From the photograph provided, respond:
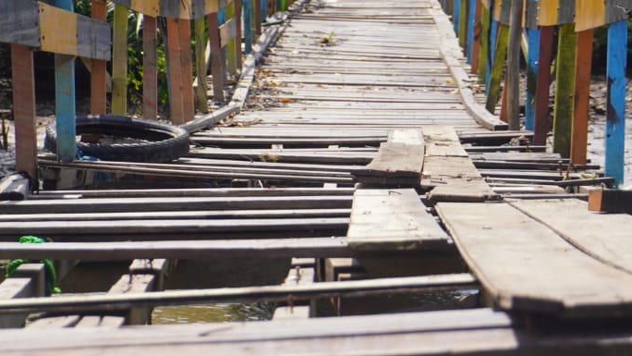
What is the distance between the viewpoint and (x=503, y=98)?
839cm

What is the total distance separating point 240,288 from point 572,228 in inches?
37.3

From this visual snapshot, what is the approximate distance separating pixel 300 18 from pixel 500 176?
918cm

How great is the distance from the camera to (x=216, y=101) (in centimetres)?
908

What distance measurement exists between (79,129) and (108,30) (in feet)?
1.77

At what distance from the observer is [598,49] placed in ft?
57.6

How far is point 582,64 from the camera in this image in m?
5.78

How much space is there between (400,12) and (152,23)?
26.4ft

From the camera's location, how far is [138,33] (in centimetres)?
1255

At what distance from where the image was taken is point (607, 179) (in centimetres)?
475

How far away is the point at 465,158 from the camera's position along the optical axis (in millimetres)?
4874

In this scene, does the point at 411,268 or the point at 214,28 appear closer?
the point at 411,268

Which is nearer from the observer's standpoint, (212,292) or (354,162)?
(212,292)

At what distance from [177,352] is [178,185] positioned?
3253mm

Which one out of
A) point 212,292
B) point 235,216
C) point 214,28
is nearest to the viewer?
point 212,292

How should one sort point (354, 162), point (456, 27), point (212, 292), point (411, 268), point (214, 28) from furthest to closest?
point (456, 27)
point (214, 28)
point (354, 162)
point (411, 268)
point (212, 292)

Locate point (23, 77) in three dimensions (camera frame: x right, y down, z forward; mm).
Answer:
(-1134, -391, 4264)

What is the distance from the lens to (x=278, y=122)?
7.83 metres

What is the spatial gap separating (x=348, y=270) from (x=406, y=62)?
8.77 meters

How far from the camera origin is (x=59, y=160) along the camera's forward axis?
4765 mm

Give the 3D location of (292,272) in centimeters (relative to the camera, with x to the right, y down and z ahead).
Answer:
(-6, 25, 294)

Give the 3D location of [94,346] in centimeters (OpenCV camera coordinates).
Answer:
(-35, 27, 177)

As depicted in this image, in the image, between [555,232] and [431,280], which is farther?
[555,232]
